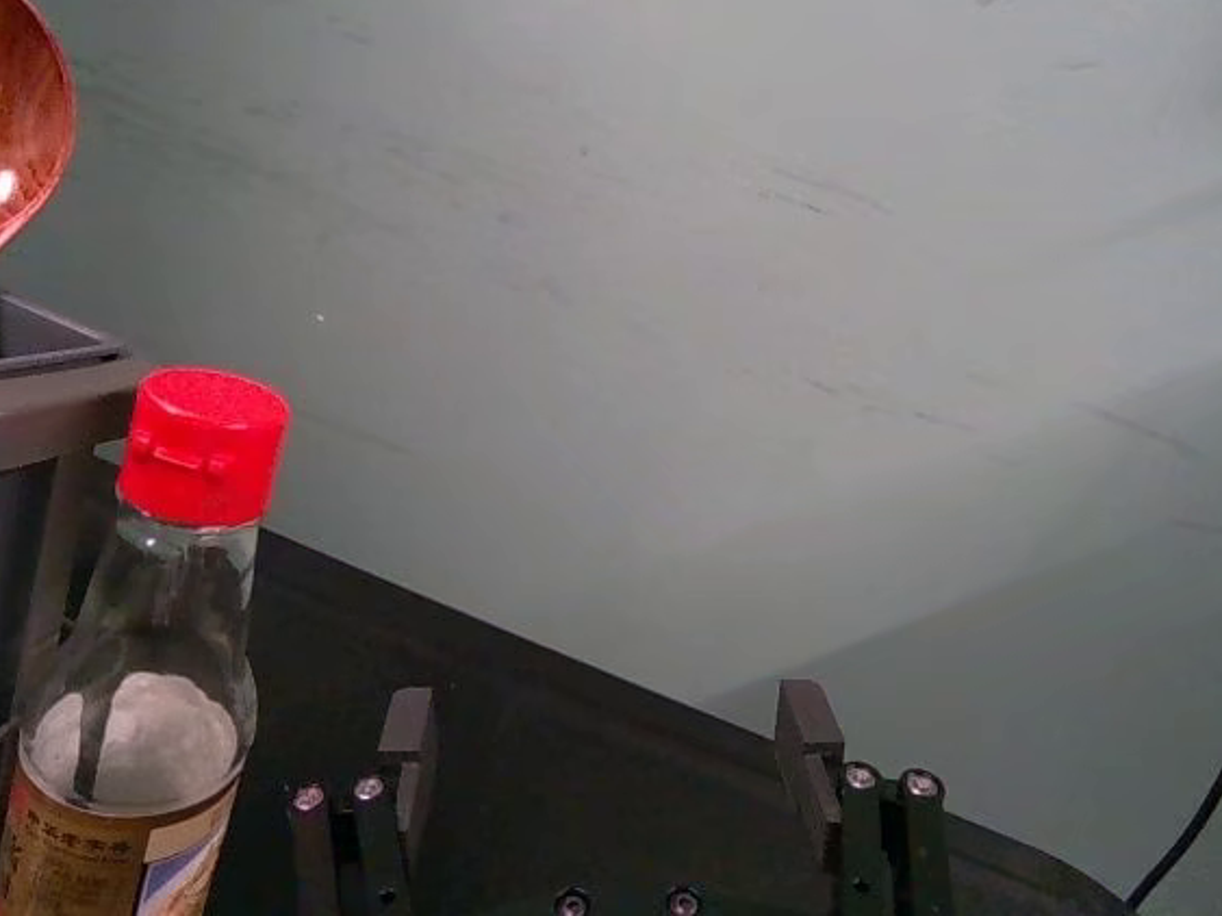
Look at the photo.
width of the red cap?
2.7 cm
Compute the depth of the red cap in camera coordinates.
15.9 cm
